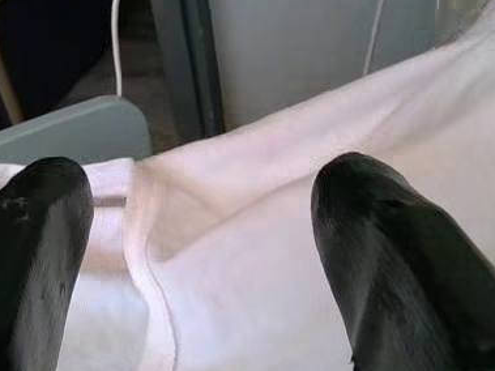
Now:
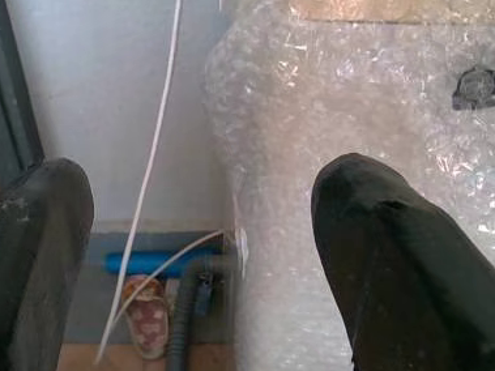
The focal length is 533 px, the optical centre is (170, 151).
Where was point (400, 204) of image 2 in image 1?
on the gripper
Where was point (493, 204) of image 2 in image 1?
out of view
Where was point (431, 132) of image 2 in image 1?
out of view
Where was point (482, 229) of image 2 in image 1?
out of view
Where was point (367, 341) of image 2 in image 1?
on the gripper
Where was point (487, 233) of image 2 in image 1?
out of view
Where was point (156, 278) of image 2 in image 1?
hidden
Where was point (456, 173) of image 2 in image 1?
out of view
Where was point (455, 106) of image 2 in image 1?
out of view
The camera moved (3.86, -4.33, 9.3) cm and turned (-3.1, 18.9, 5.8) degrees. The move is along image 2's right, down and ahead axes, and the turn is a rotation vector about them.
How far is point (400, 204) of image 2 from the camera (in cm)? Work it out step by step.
Same point in image 1: it moves with the camera, so can't triangulate
Depth ≈ 7.8 cm
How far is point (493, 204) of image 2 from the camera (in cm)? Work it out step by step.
Same point in image 1: out of view, so can't triangulate
Depth ≈ 21.7 cm
